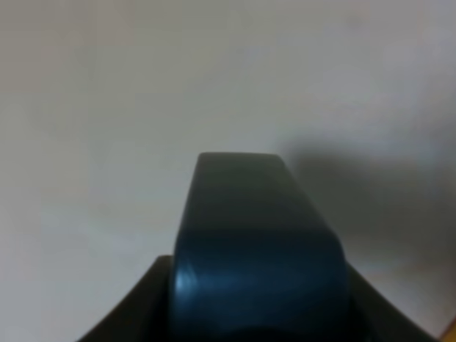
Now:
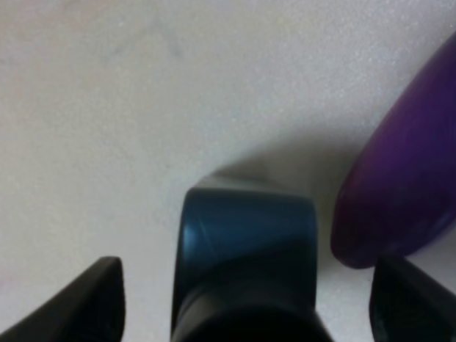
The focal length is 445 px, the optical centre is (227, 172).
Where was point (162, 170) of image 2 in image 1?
out of view
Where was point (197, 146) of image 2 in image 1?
out of view
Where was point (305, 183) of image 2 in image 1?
out of view
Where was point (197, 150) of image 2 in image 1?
out of view
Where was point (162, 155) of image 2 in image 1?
out of view
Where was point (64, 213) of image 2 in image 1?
out of view
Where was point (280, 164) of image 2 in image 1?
out of view
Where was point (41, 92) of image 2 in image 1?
out of view
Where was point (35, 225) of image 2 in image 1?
out of view
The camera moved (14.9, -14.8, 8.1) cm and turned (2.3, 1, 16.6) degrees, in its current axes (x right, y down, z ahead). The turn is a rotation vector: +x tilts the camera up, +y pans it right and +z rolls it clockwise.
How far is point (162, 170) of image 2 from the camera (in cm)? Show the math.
In image 1: out of view, so can't triangulate
Depth ~ 18.9 cm
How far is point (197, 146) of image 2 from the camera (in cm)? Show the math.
In image 1: out of view, so can't triangulate
Depth ~ 18.8 cm
